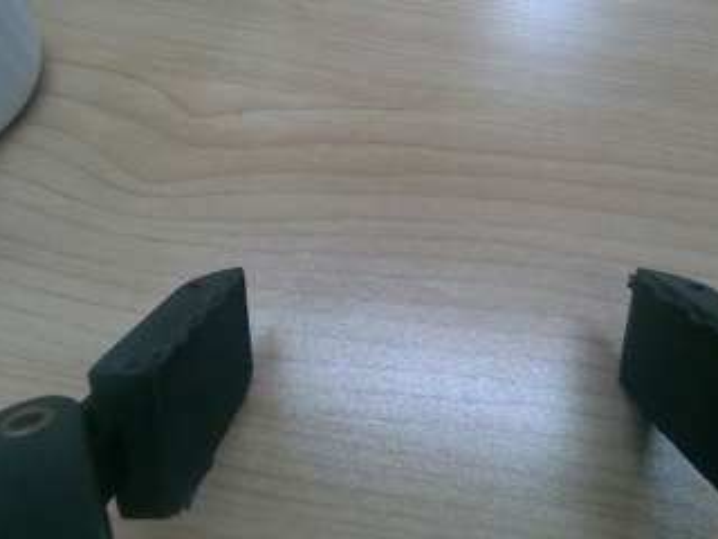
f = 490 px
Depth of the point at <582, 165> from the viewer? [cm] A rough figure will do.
13

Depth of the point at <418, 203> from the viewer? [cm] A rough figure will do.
13

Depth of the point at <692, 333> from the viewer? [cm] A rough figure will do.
7

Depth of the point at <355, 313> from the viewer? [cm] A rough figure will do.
11

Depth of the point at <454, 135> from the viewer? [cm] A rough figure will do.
14

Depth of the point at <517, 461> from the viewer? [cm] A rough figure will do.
9

